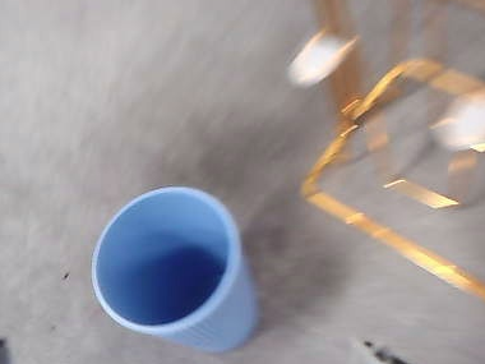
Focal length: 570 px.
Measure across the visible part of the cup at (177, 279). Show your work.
Real size ≈ 8.0 cm
Opposite edges: (161, 337), (202, 192)
Size in pixels = √((202 − 161)² + (337 − 192)²) = 151 px
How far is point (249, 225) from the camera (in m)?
0.412
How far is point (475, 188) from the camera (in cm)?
37.1
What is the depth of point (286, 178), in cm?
41.8
